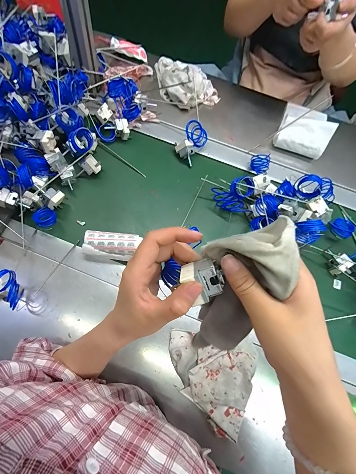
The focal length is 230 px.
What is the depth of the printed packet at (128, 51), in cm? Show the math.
Opposite edges: (110, 42), (147, 56)
Actual size ~ 10.9 cm
Size in pixels = sqrt((147 - 110)**2 + (56 - 42)**2) = 40 px
Depth = focal length * actual size / size in pixels = 230 * 10.9 / 40 = 62.7 cm
